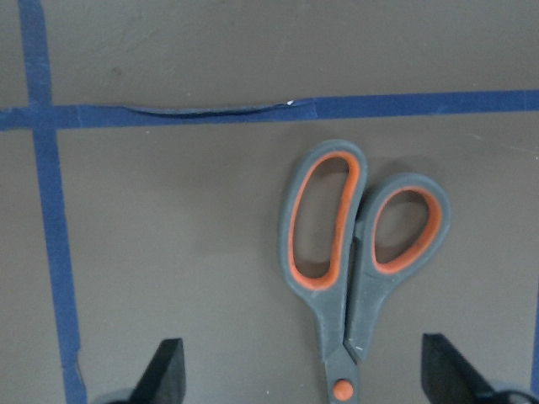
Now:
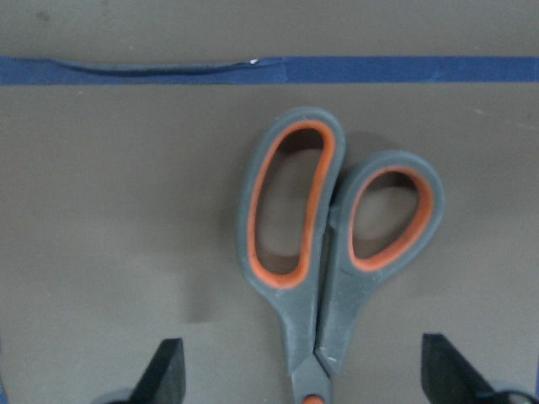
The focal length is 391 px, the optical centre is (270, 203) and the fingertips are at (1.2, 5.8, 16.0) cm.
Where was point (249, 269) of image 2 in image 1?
[290, 275]
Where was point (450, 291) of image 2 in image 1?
[457, 289]
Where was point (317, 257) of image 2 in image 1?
[346, 264]
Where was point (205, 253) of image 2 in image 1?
[251, 262]
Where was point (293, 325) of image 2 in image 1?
[326, 320]
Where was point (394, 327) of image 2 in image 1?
[410, 320]
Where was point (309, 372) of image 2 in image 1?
[339, 360]
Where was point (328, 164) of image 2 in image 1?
[354, 187]
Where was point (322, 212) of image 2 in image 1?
[349, 226]
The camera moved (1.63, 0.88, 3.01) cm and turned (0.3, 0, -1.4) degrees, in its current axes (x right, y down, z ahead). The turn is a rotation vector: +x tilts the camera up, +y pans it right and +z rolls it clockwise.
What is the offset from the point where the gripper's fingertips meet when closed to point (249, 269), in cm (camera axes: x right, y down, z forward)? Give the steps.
Match in image 1: (290, 275)
Lens distortion: small
Without the rotation = (290, 275) rotated by (-0.3, 0, 1.4) degrees = (288, 278)
Shift in x = 288 - 249 = 39 px
Pixels from centre = 288 - 270 = 18 px
Depth = (focal length * move right - pixels from centre * move ahead) / shift = (391 * 1.63 - 18 * 3.01) / 39 = (637.33 - 54.18) / 39 = 583.15 / 39 = 15.0 cm
Right of the camera = (x - centre x) * depth / focal length = (249 - 270) * 15.0 / 391 = -0.8 cm
Down from the camera = (y - centre y) * depth / focal length = (269 - 203) * 15.0 / 391 = 2.5 cm
Offset = (right, down, depth) - fingertips = (-0.8, 2.5, 15.0) - (1.2, 5.8, 16.0) = (-2.0, -3.3, -1.0) cm
Between the fingers? no
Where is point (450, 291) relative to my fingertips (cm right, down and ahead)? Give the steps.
Match in image 1: (457, 289)
Lens distortion: small
Without the rotation = (457, 289) rotated by (-0.3, 0, 1.4) degrees = (455, 296)
Shift in x = 455 - 450 = 5 px, too small to triangulate
Depth by eye ≈ 16.8 cm
Right of the camera = (x - centre x) * depth / focal length = (450 - 270) * 16.8 / 391 = 7.7 cm
Down from the camera = (y - centre y) * depth / focal length = (291 - 203) * 16.8 / 391 = 3.8 cm
Offset = (right, down, depth) - fingertips = (7.7, 3.8, 16.8) - (1.2, 5.8, 16.0) = (6.5, -2.0, 0.8) cm
Between the fingers? no
